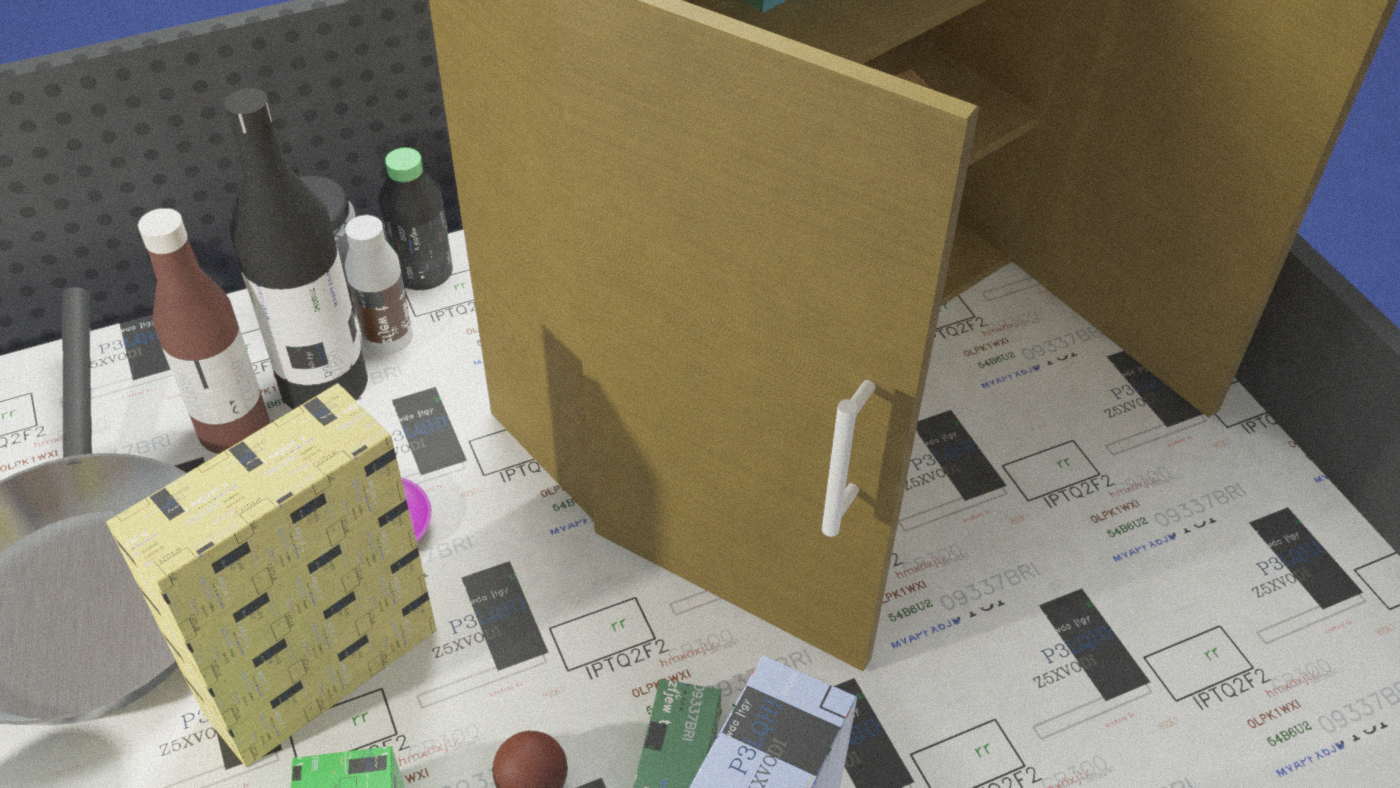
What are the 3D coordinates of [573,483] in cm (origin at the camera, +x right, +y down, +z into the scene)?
(-10.2, 7.2, 114.3)

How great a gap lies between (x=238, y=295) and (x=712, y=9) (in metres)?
0.553

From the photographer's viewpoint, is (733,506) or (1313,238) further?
(1313,238)

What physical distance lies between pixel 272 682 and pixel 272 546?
132mm

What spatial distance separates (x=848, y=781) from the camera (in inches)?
39.40

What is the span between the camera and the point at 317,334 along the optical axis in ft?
3.775

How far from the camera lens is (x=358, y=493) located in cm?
91.5

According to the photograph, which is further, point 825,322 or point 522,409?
point 522,409

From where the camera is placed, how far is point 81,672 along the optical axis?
3.432 feet

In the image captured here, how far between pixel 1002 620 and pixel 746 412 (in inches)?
12.12

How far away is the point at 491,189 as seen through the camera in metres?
0.986

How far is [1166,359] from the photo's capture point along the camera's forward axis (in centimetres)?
123.6

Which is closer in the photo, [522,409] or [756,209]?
[756,209]

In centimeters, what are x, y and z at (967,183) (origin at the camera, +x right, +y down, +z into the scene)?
(25.2, -19.8, 134.1)

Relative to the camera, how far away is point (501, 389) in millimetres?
1171

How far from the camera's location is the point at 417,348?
1.272 m

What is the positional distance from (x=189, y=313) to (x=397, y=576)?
0.268 metres
